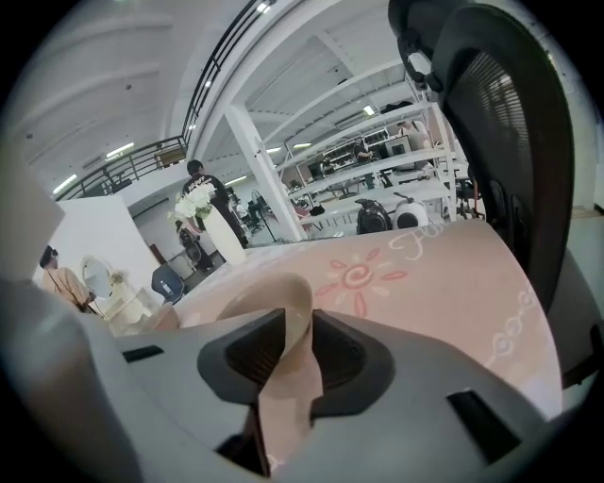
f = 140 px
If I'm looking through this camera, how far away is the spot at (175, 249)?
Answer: 3.42 m.
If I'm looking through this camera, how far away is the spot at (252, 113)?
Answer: 2.22 m.
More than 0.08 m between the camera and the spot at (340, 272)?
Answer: Yes.
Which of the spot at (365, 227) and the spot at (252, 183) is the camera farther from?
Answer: The spot at (252, 183).
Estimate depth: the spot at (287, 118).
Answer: 2.91 m.
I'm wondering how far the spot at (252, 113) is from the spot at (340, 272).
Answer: 3.42 m.
